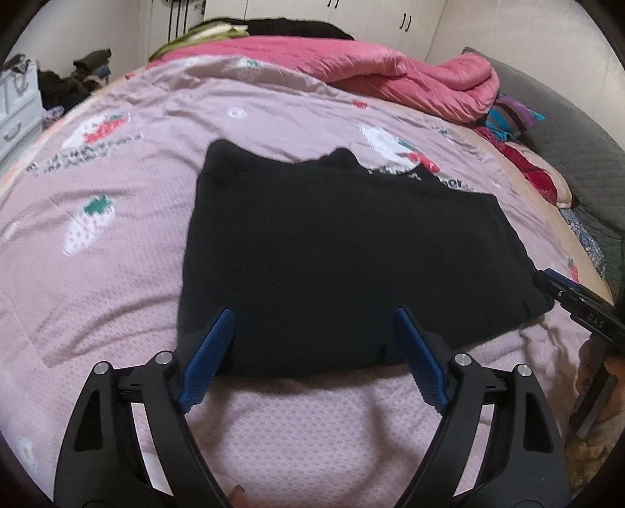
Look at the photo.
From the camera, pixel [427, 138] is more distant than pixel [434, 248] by 10.8 inches.
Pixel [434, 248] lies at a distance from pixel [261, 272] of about 6.7 inches.
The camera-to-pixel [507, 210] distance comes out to 14.0 inches.
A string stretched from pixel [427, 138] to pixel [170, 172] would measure 21.4 inches.
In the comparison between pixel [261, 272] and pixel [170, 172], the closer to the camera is pixel [261, 272].
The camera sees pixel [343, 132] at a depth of 15.0 inches.
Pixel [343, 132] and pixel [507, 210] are 14.0 inches apart.
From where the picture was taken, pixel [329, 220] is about 8.1 inches away.
